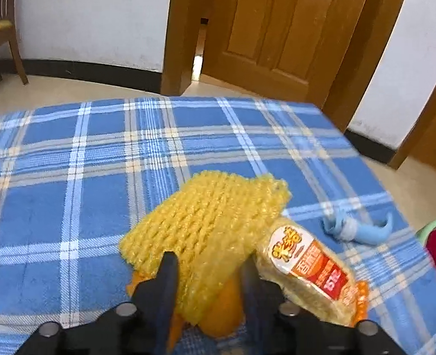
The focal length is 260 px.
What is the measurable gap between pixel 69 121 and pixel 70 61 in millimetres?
1439

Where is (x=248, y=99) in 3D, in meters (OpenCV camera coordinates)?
(0.037, -0.095, 0.312)

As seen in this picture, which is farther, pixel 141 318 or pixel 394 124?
pixel 394 124

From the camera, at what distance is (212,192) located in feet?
0.463

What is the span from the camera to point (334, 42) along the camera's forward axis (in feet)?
3.773

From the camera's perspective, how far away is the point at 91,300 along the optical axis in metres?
0.123

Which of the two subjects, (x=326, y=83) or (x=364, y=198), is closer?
(x=364, y=198)

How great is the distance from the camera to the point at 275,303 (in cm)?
8.4

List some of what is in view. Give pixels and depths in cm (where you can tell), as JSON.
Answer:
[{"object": "tablecloth", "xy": [52, 175], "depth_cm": 17.6}, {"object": "foam net", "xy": [210, 218]}]

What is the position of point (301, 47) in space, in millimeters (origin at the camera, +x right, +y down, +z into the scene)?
(455, -713, 1252)

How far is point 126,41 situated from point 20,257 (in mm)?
1334

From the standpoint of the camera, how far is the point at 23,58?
126.5 cm

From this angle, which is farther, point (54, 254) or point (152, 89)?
point (152, 89)

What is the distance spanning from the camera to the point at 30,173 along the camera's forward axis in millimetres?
173

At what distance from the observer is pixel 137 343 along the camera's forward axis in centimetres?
6.3

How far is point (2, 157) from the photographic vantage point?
17.6cm

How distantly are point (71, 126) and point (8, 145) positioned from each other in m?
0.068

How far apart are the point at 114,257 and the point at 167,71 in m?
1.272
